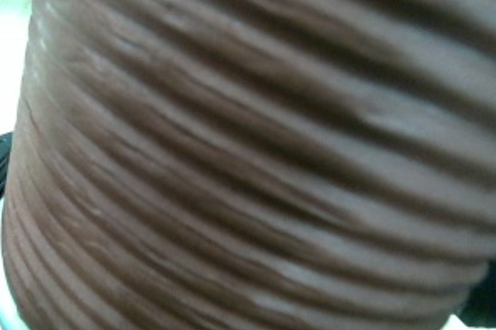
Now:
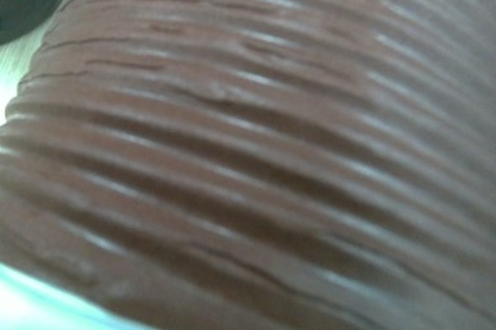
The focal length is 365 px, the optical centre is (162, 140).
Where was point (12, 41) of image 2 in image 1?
out of view
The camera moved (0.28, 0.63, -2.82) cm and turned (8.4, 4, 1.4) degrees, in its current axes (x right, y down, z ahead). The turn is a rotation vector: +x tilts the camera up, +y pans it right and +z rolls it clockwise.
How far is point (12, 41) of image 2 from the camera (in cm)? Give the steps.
Same point in image 1: out of view, so can't triangulate
Estimated depth ≈ 21.1 cm
